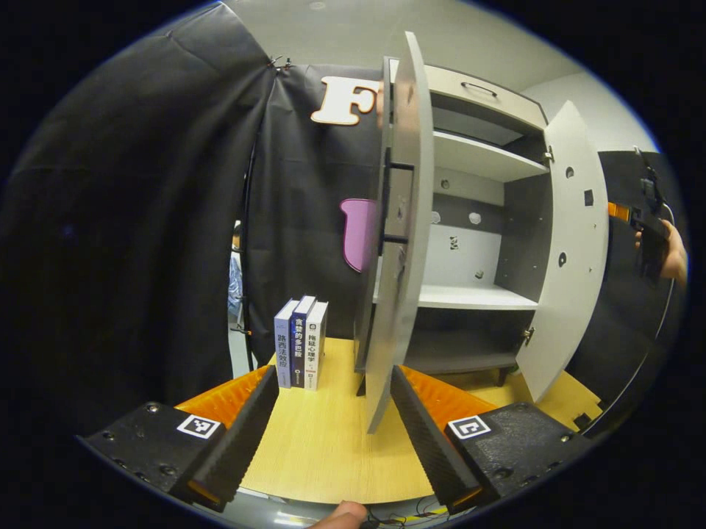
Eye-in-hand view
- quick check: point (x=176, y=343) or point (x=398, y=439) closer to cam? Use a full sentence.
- For point (x=176, y=343) versus point (x=398, y=439), closer to the camera is point (x=398, y=439).
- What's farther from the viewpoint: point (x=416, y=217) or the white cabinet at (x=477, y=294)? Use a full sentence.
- Of point (x=416, y=217) and the white cabinet at (x=477, y=294), the camera is farther from the white cabinet at (x=477, y=294).
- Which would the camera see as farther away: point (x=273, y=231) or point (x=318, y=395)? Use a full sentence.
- Of point (x=273, y=231) and point (x=318, y=395), the more distant from the viewpoint is point (x=273, y=231).
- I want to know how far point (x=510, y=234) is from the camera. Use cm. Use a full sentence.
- Seen from the camera, point (x=510, y=234) lies at a depth of 67.3 centimetres.
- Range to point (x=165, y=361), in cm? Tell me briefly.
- The depth of point (x=165, y=361) is 48.0 centimetres.
